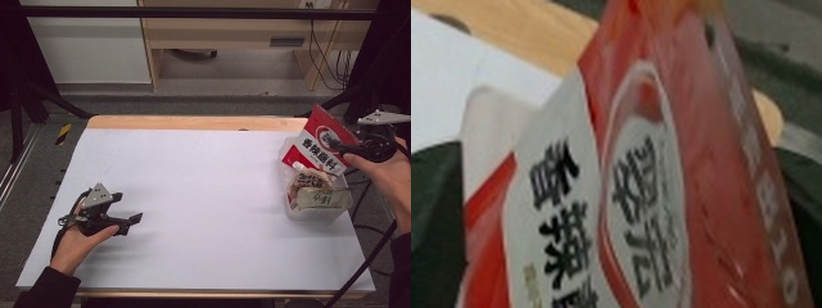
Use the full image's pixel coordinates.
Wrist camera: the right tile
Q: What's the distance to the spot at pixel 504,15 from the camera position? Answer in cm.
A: 44.5 centimeters
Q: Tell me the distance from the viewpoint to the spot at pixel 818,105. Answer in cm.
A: 136.5 centimeters
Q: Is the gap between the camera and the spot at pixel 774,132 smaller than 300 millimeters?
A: No
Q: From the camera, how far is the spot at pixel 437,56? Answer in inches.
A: 14.8 inches
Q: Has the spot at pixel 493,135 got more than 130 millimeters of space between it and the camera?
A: Yes
